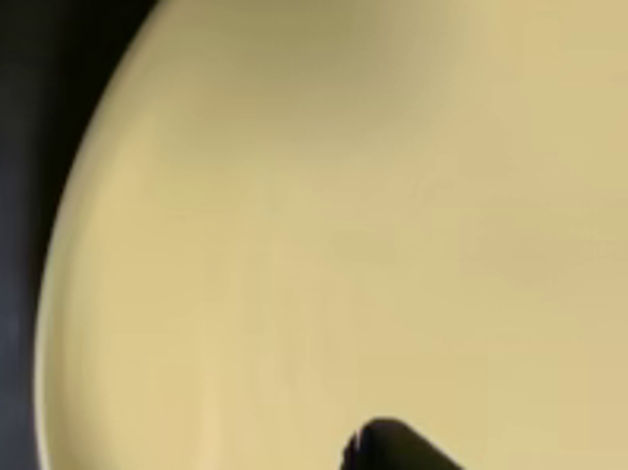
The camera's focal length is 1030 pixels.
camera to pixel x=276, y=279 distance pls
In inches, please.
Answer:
7.1
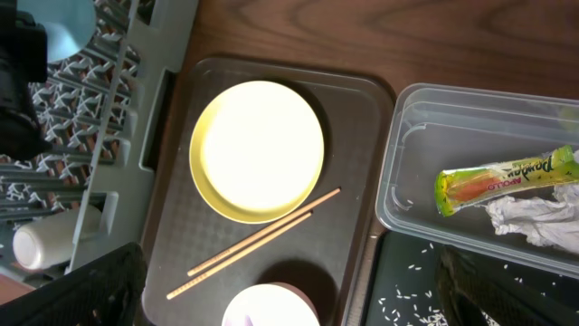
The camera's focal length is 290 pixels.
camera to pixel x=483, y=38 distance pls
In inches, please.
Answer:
13.5
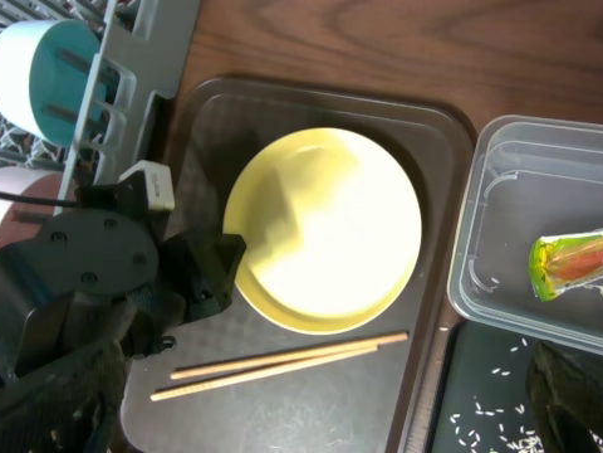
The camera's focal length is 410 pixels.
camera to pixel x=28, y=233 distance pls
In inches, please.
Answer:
14.5
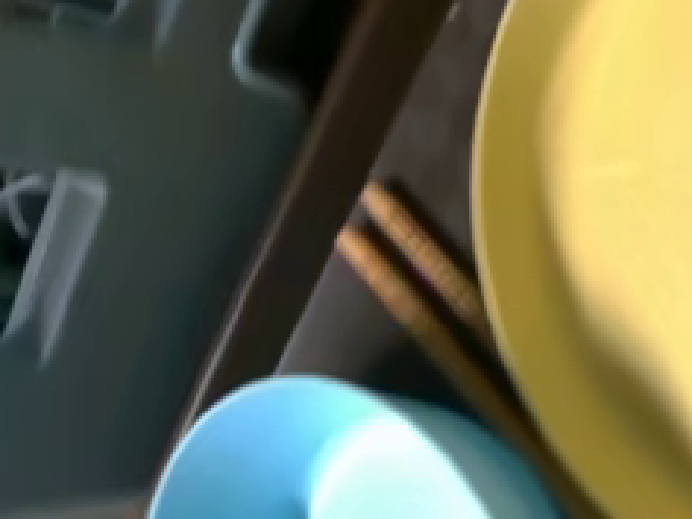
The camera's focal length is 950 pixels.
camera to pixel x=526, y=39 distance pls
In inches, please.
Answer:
8.5
